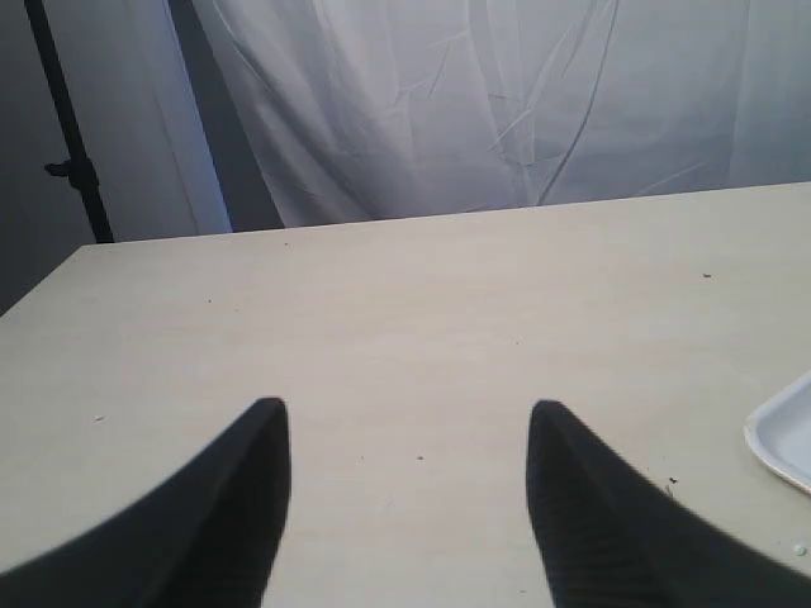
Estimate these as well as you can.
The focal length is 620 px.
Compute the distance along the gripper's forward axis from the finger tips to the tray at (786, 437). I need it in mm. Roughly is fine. ~199 millimeters.
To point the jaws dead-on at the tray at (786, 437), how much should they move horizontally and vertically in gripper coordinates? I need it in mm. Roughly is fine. Right by 213 millimeters, down by 137 millimeters.
